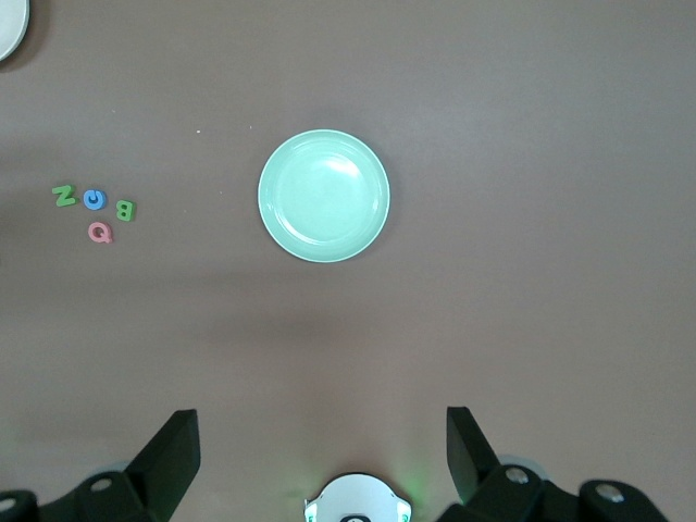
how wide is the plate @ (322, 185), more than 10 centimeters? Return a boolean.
True

